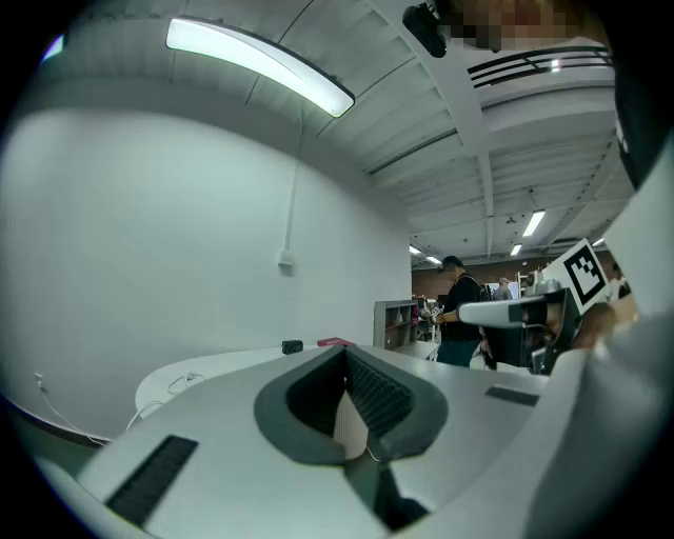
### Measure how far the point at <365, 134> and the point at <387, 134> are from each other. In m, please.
About 0.21 m.

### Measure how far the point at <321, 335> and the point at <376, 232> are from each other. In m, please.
About 1.27 m.

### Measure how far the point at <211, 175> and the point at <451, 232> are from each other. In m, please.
About 4.34 m.

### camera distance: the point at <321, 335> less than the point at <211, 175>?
No.

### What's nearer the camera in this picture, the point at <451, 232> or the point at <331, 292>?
The point at <331, 292>.

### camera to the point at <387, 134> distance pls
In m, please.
About 1.24 m.

